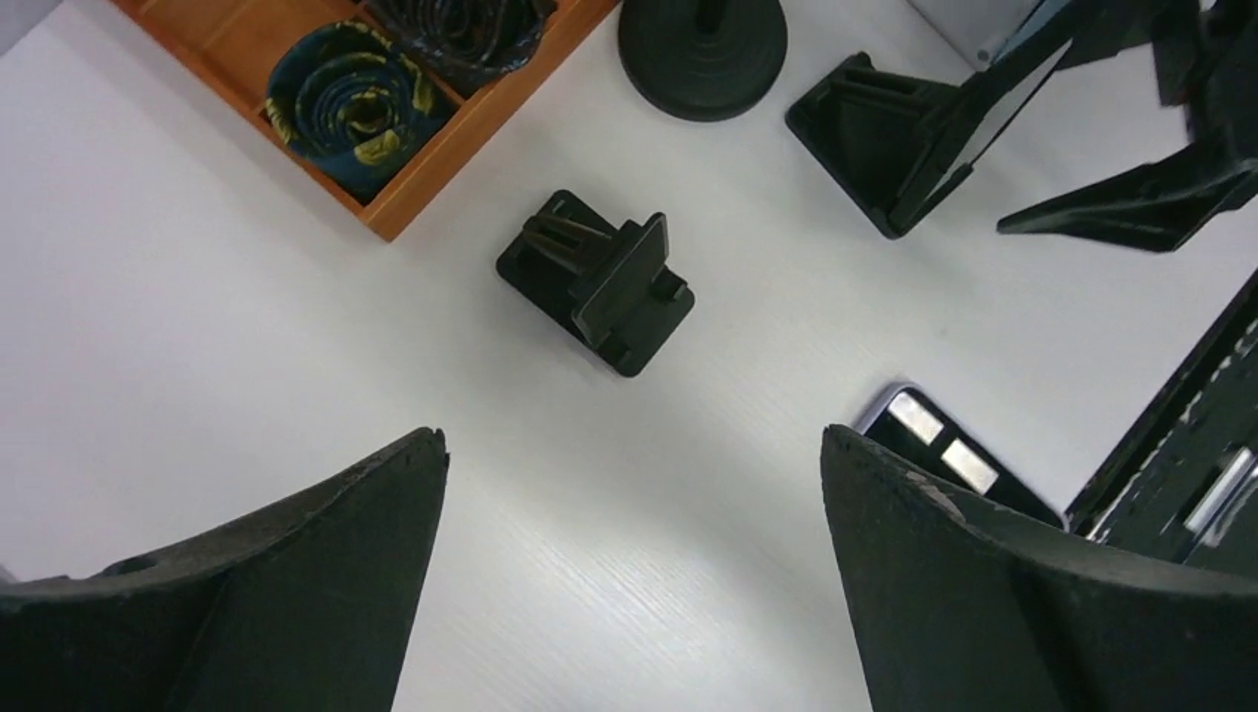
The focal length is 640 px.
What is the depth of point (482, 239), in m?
0.408
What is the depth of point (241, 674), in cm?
7.2
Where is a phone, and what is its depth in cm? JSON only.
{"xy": [905, 423], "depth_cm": 41.4}
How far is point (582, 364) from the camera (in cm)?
40.8
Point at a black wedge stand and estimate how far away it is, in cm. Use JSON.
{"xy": [588, 270], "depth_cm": 32.0}
